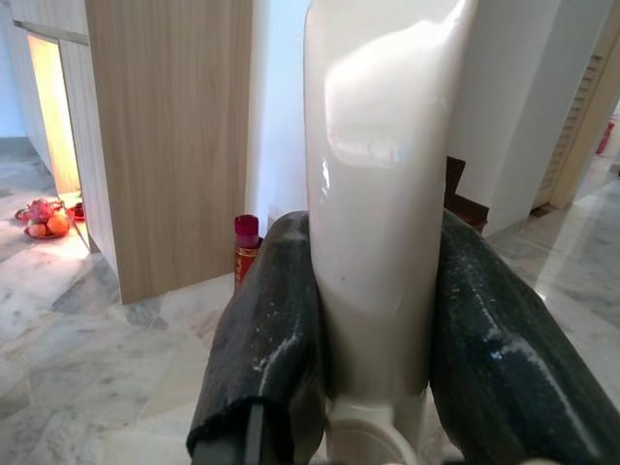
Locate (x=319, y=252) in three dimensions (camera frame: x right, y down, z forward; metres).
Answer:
(0.001, 0.004, 0.062)

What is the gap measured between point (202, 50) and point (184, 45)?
0.05 meters

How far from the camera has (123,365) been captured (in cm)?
106.2

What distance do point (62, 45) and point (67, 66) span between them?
60 mm

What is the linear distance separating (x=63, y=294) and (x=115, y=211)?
1.353 feet

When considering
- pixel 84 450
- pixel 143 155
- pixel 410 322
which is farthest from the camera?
pixel 143 155

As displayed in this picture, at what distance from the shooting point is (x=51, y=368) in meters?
1.03

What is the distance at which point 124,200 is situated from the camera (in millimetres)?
1127

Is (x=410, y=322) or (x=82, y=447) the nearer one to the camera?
(x=410, y=322)

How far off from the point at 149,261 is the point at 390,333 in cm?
132.7

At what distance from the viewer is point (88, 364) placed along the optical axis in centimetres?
105.3

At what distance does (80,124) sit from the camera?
4.034 ft

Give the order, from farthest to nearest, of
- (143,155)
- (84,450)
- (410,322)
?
(143,155), (84,450), (410,322)

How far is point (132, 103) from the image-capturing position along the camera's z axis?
1.02 meters

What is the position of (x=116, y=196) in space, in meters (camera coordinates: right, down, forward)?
(-0.550, -0.088, 1.111)

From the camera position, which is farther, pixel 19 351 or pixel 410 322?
pixel 19 351

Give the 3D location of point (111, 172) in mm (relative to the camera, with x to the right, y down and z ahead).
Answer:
(-544, -149, 1073)

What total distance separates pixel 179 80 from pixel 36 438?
0.93 metres

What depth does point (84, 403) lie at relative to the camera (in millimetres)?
953

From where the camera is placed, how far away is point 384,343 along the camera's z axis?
0.06m

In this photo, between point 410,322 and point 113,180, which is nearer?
point 410,322

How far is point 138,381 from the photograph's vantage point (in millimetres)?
1021

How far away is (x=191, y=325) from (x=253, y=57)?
0.84 metres
